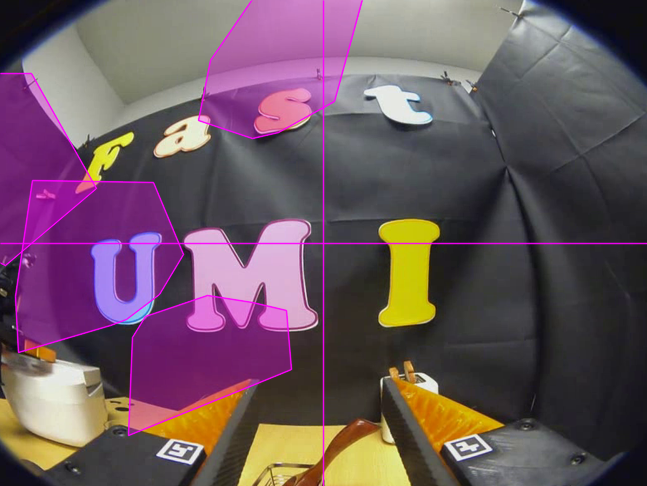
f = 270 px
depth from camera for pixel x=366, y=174 71.8 centimeters or so.
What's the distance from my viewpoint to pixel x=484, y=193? I'd estimate 66.6 centimeters.
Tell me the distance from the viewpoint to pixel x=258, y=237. Estimated at 67.3 centimeters.
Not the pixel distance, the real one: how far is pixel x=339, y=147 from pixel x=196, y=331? Straight line: 72.9 centimeters.
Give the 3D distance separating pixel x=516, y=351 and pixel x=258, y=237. Just about 77.9 centimeters.
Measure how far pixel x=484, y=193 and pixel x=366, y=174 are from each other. ~35.8 centimeters
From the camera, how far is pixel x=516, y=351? Depth: 51.5 centimeters.
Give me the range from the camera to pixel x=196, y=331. Maybe 61.9 centimeters.
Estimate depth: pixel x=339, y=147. Approximately 76.4 centimeters.
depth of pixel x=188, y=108 It's 90.1 centimeters away.
